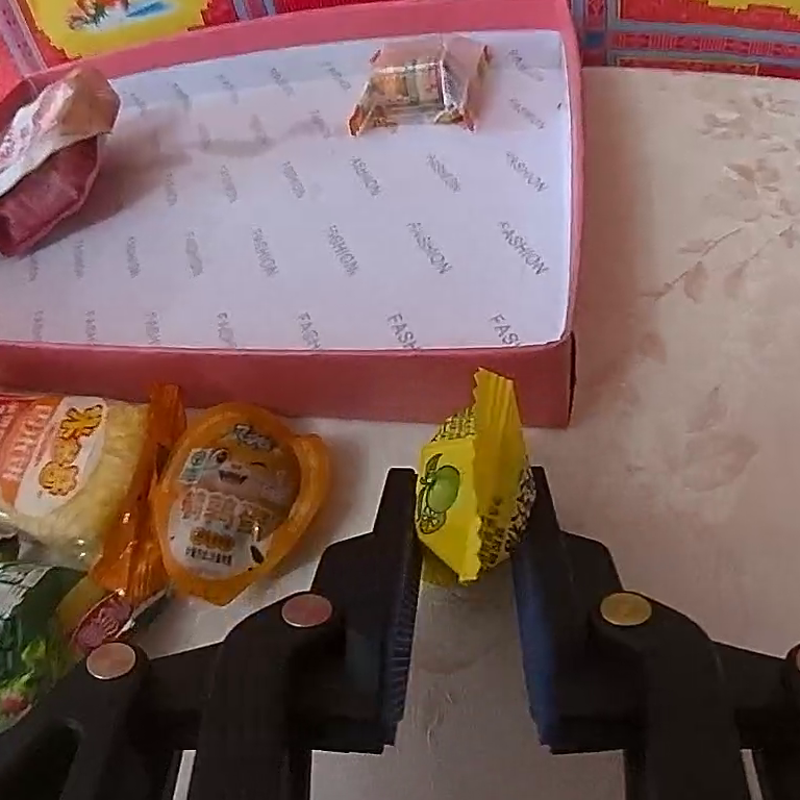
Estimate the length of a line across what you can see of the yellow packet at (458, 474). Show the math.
Actual size ≈ 1.8 cm
Edges: (419, 472), (532, 480)
Apparent size = sqrt((532 - 419)^2 + (480 - 472)^2) = 113 px
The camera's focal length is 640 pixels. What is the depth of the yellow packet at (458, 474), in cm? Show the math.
Distance from the camera = focal length * actual size / apparent size = 640 * 1.8 / 113 = 10.2 cm
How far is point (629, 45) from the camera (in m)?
0.25
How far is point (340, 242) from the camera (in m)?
0.19
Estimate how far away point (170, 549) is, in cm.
11.4
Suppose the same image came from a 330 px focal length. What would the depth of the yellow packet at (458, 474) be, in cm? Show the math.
Distance from the camera = focal length * actual size / apparent size = 330 * 1.8 / 113 = 5.3 cm
